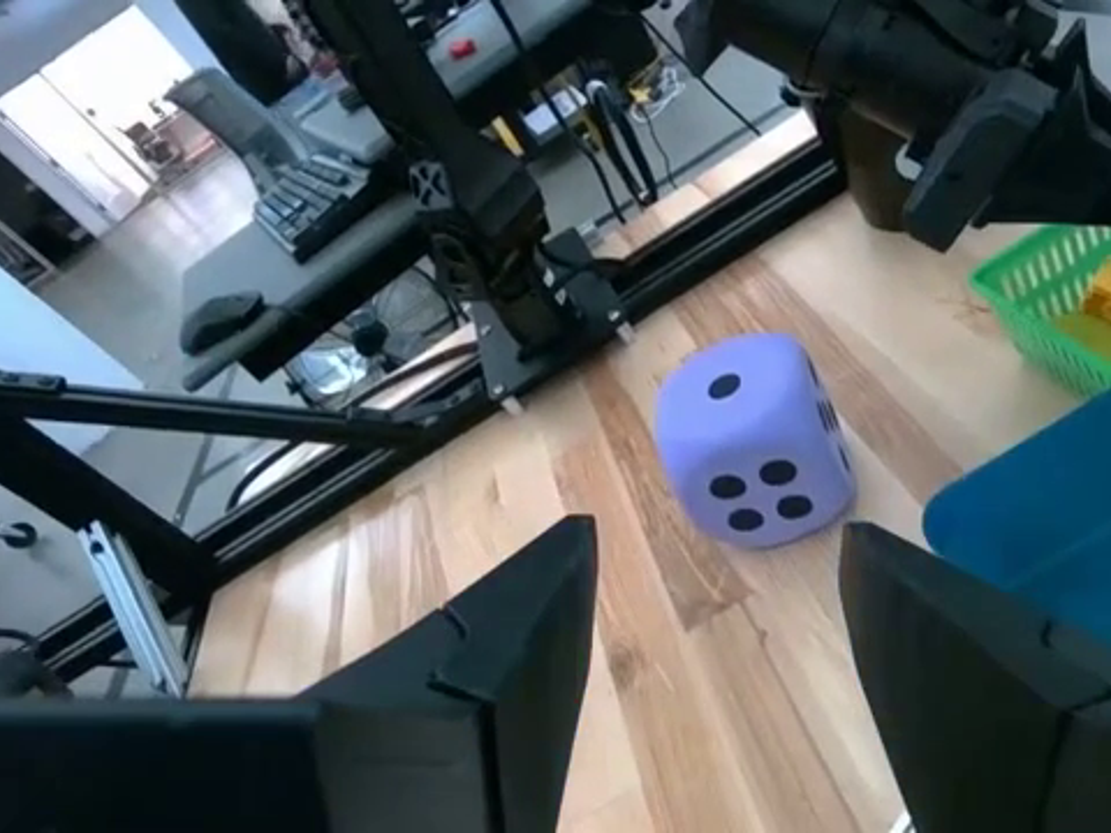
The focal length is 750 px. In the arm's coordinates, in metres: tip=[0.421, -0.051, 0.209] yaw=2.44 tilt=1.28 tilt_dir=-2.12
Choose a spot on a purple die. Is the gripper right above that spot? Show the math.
Purple die: pixel (760, 440)
Where the gripper would land: below the image
Gap right in the image ≈ -0.029 m
Gap up in the image ≈ 0.183 m
Image right, in the arm's axes = (cos(yaw), sin(yaw)) = (cos(2.44), sin(2.44)) = (-0.764, 0.645)
Image up, in the arm's axes = (-sin(yaw), cos(yaw)) = (-0.645, -0.764)
Move = gap right * image right + gap up * image up = -0.029 * (-0.764, 0.645) + 0.183 * (-0.645, -0.764) = (-0.096, -0.159) m
New position = tip + move = (0.421, -0.051) + (-0.096, -0.159) = (0.325, -0.210) m
Length of the move = sqrt((-0.096)^2 + (-0.159)^2) = 0.186 m
Lined up (within 0.02 m)? 0.186 >= 0.02, so no
